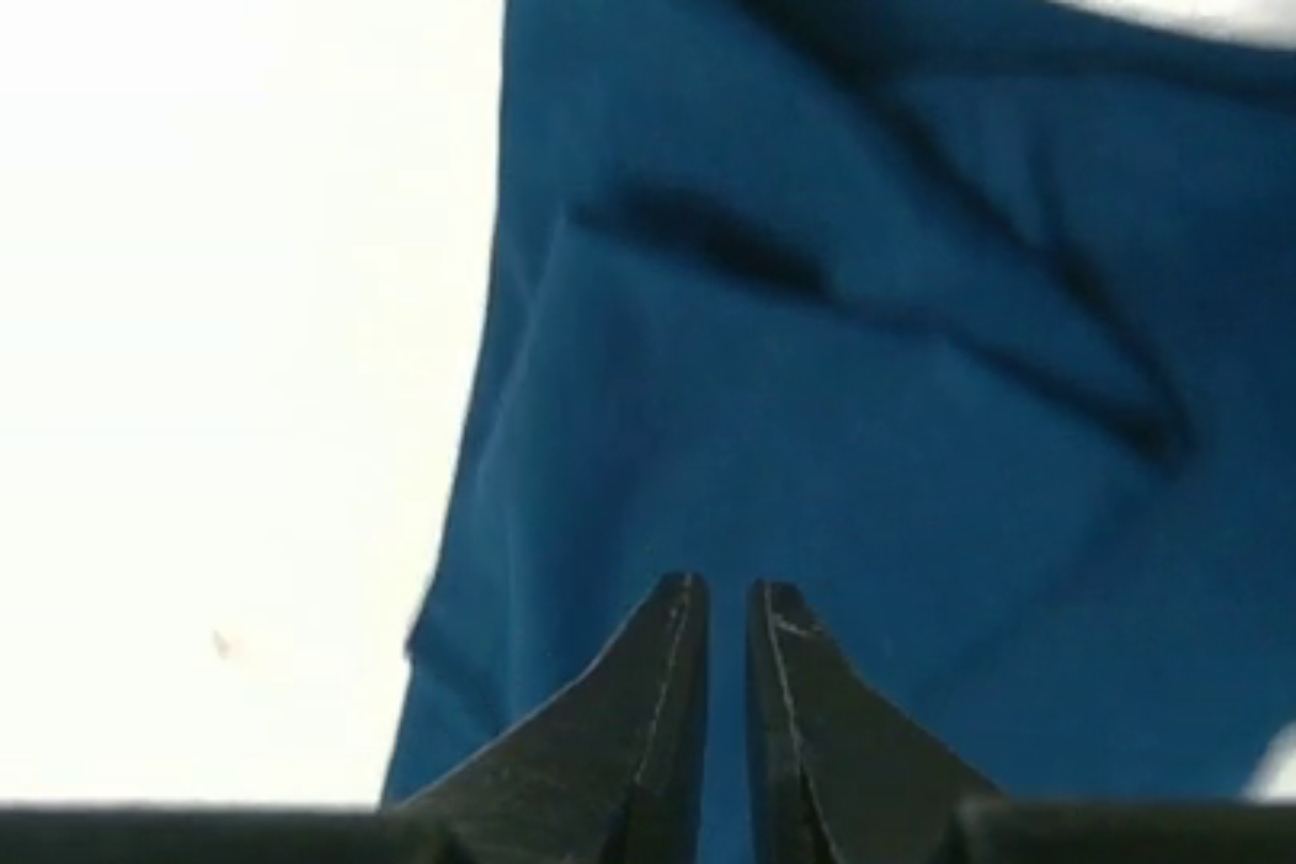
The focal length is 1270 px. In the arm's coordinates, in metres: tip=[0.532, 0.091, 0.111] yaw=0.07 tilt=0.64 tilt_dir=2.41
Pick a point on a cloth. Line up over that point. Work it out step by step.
Cloth: at (1121, 356)
Going straight down, the gripper lands at: (984, 354)
Gap right in the image ≈ 0.023 m
Gap up in the image ≈ 0.003 m
Image right, in the arm's axes = (cos(yaw), sin(yaw)) = (cos(0.07), sin(0.07)) = (0.998, 0.070)
Image up, in the arm's axes = (-sin(yaw), cos(yaw)) = (-0.070, 0.998)
Move = gap right × image right + gap up × image up = 0.023 × (0.998, 0.070) + 0.003 × (-0.070, 0.998) = (0.023, 0.005) m
New position = tip + move = (0.532, 0.091) + (0.023, 0.005) = (0.555, 0.096) m
Length of the move = √(0.023² + 0.005²) = 0.024 m
Lined up before the move (within 0.02 m)? 0.024 ≥ 0.02, so no
